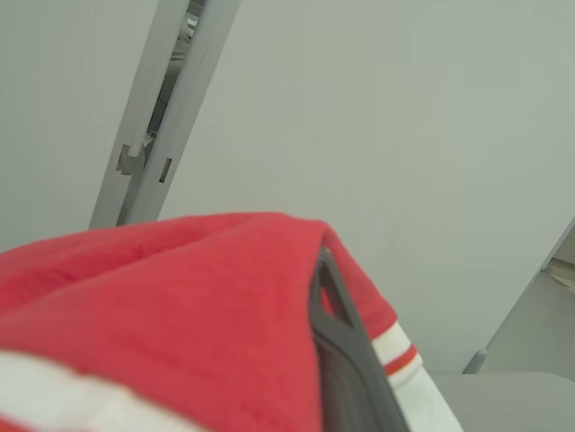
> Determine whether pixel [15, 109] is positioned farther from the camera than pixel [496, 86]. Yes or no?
No
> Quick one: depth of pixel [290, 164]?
0.68 metres
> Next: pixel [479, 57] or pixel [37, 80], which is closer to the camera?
Pixel [37, 80]
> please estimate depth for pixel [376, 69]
0.67 metres
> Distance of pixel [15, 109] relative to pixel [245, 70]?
0.27 metres
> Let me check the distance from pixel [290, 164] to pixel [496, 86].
0.40 metres
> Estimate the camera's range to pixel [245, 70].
0.59 metres
